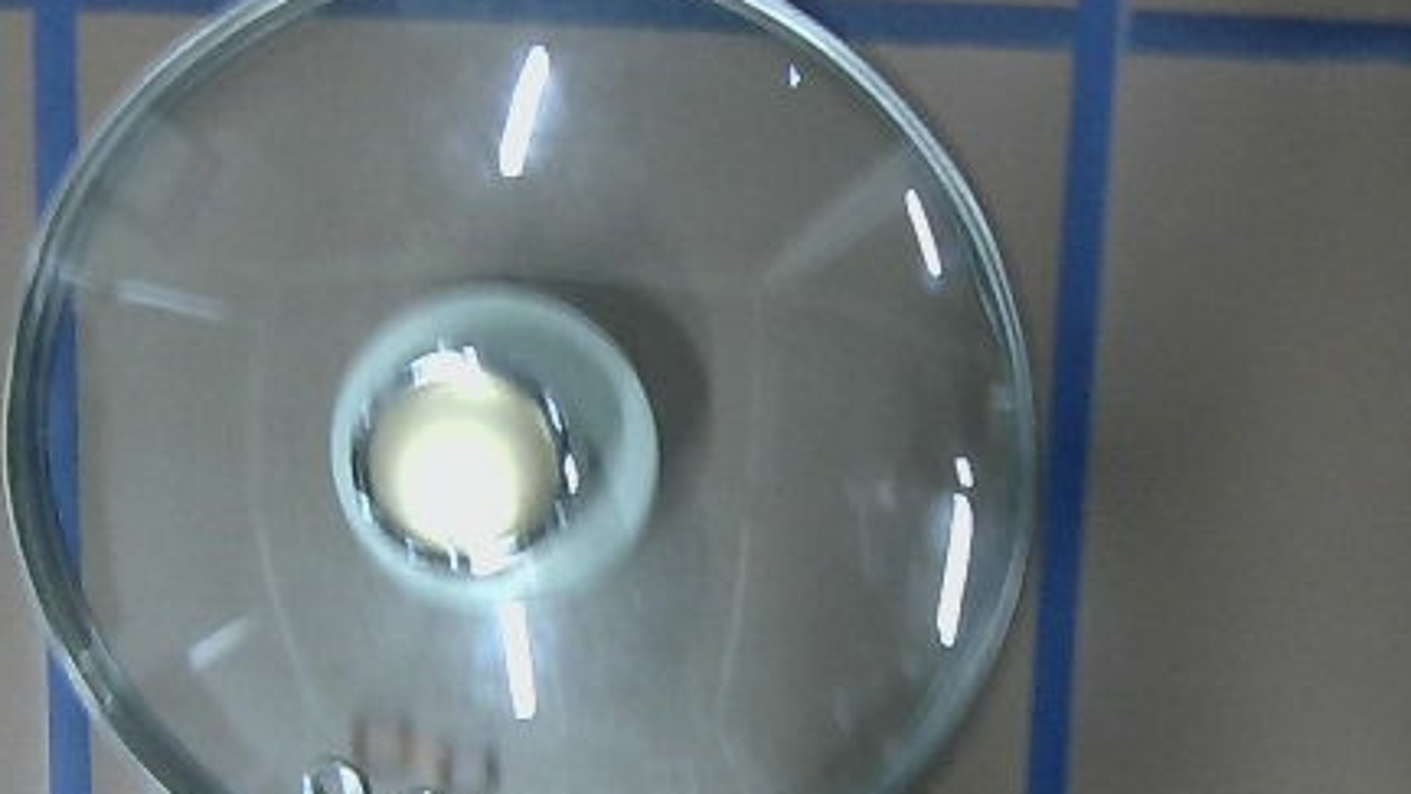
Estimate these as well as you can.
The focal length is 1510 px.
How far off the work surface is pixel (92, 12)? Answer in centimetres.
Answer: 0.0 cm
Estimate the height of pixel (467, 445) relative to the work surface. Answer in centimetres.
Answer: 4.6 cm
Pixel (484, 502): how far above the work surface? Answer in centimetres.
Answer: 4.4 cm
